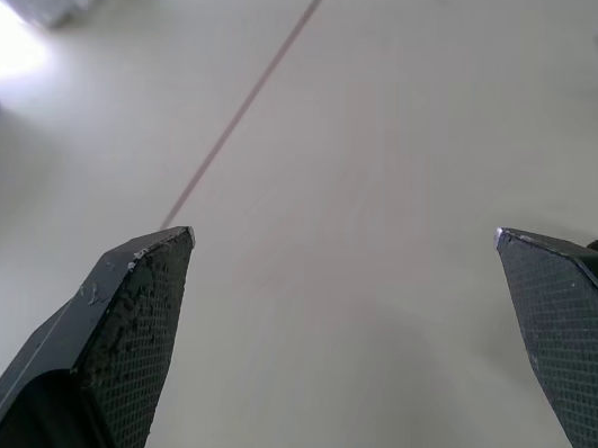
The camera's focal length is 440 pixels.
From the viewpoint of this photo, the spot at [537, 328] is 8.4 centimetres away.
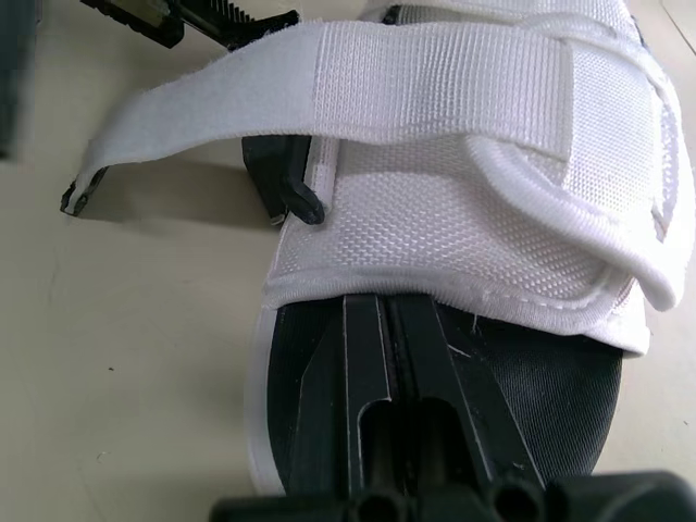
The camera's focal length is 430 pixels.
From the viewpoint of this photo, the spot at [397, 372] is 6.5 centimetres away.
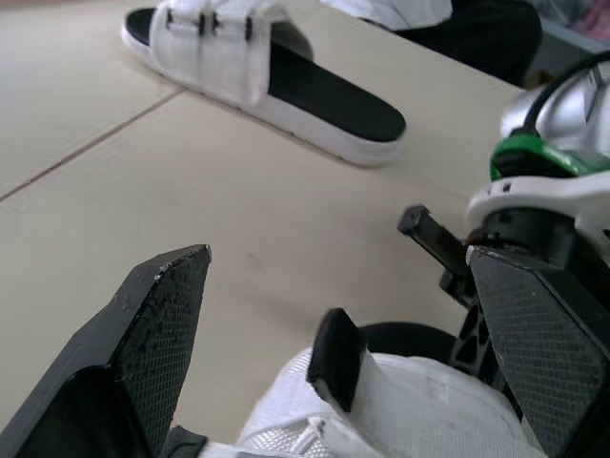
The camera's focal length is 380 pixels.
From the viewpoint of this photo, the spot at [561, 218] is 15.2 centimetres away.
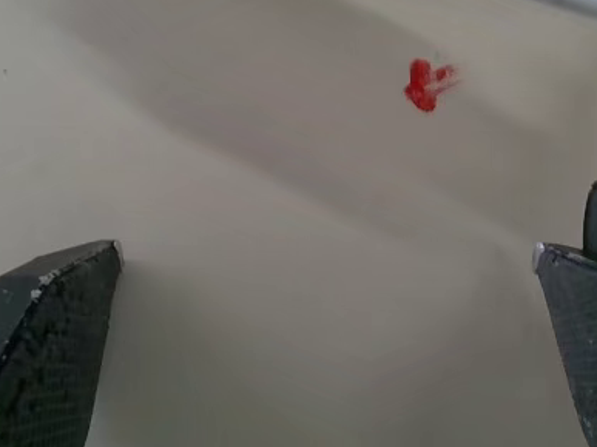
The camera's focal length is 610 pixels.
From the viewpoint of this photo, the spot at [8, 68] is 11.6 centimetres away.
